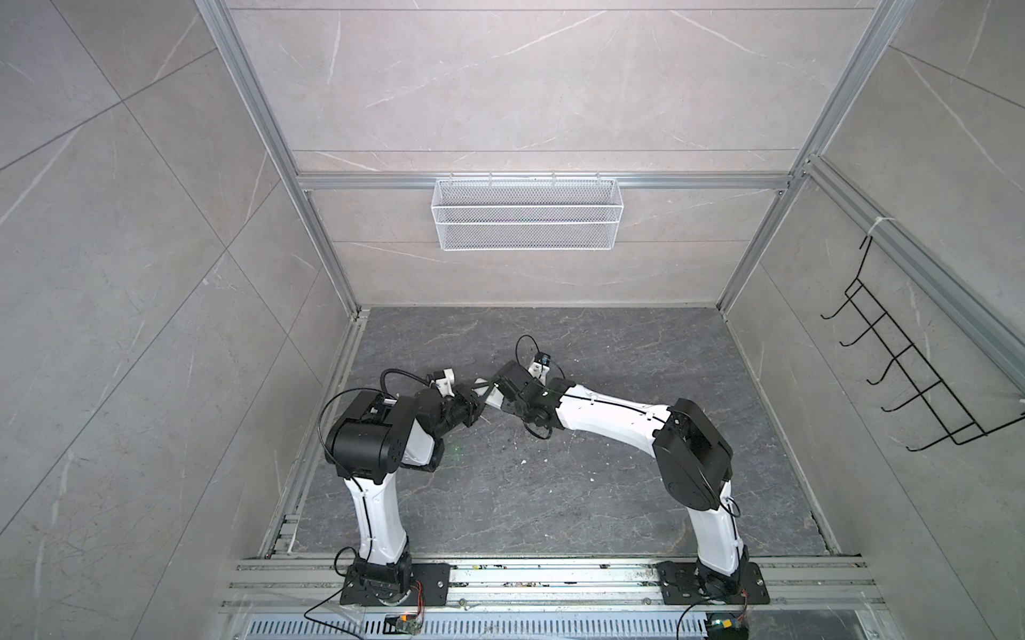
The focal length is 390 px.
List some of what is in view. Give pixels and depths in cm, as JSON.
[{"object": "aluminium mounting rail", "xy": [256, 585], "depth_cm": 76.1}, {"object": "white wire mesh basket", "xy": [575, 217], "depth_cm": 90.2}]
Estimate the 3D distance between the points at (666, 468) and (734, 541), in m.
0.232
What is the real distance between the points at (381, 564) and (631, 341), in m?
0.838
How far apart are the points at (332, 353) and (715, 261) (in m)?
1.169
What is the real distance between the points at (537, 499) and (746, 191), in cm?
90.3
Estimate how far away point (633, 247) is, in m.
1.104
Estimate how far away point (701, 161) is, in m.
0.913
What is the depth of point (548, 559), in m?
0.795
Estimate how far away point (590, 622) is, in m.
0.715
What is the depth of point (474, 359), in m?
1.101
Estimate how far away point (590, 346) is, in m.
1.130
